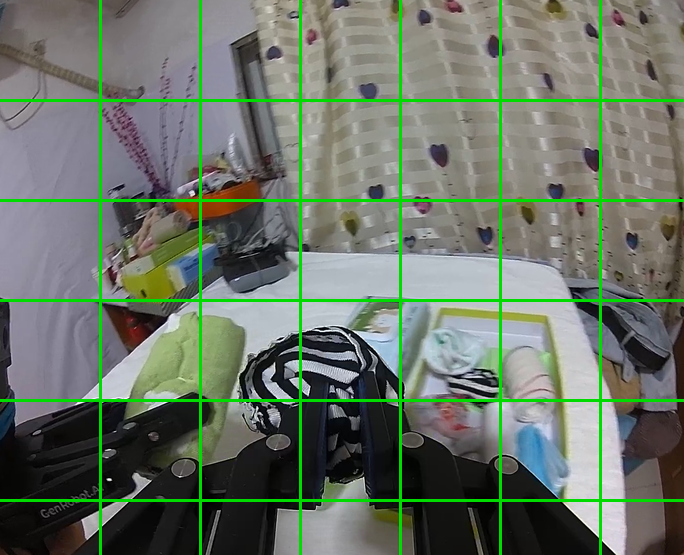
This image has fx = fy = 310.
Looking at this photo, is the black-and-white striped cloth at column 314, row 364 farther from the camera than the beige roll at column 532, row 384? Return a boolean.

false

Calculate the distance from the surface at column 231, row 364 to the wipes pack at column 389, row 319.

around 211 millimetres

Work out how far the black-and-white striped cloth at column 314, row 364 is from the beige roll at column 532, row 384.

around 224 millimetres

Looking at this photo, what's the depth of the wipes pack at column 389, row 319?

around 342 millimetres

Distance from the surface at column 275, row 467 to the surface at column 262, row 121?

around 1118 millimetres

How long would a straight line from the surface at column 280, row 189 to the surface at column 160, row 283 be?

around 497 millimetres

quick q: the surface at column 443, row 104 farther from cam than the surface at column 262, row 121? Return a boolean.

false

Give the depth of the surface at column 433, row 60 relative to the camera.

around 566 millimetres

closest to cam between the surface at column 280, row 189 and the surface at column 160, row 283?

the surface at column 160, row 283

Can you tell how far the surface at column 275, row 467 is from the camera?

around 66 millimetres

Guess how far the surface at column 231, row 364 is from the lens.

around 168 millimetres

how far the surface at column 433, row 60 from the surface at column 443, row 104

around 115 millimetres

